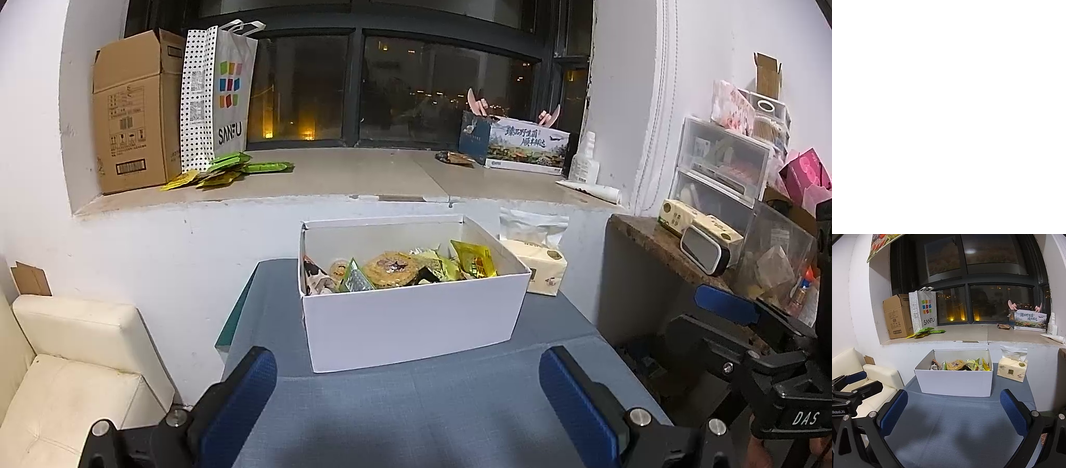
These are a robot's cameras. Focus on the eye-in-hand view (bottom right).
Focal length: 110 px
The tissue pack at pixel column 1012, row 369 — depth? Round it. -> Looks like 40 centimeters.
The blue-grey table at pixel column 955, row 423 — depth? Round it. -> Looks like 28 centimeters.
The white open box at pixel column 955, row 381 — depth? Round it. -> Looks like 37 centimeters.
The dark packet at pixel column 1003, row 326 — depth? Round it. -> Looks like 75 centimeters.
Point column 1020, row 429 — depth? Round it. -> Looks like 5 centimeters.
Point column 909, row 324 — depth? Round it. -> Looks like 91 centimeters.
